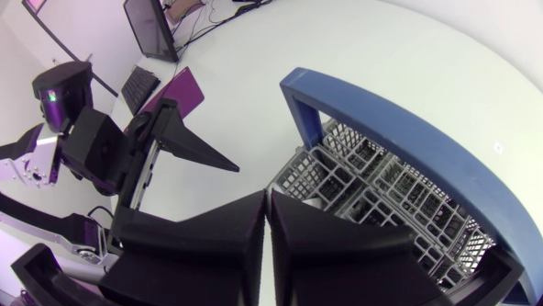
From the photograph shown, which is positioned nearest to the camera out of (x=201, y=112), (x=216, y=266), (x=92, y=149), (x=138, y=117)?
(x=216, y=266)

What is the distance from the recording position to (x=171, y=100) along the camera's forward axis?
0.195 metres

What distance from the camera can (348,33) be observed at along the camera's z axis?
402mm

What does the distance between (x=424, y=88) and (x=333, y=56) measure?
19.7cm

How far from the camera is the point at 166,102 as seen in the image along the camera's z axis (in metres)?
0.191

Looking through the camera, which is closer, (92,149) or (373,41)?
(92,149)

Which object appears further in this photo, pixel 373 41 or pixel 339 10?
pixel 339 10

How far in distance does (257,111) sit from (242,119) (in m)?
0.033

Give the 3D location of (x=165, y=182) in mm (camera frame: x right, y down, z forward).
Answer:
(-235, 68, 421)

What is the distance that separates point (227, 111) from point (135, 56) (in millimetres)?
2402

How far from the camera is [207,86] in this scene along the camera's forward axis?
1.690ft

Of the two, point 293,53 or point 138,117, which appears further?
point 138,117

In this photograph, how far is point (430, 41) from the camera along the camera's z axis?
0.302 meters

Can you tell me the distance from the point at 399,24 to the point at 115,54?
269.3 centimetres

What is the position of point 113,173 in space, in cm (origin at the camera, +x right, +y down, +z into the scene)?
(-13.4, 2.0, 14.0)

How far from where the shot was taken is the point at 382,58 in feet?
1.104

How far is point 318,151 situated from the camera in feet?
0.548

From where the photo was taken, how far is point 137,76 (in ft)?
2.587

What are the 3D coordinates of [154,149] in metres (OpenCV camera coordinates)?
(-0.111, -0.002, 0.177)

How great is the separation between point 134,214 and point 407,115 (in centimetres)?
19.2

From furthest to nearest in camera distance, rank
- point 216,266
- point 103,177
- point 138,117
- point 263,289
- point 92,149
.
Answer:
point 138,117 → point 263,289 → point 103,177 → point 92,149 → point 216,266

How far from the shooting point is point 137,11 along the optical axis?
0.634 metres

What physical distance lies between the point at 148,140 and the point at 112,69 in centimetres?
261.2
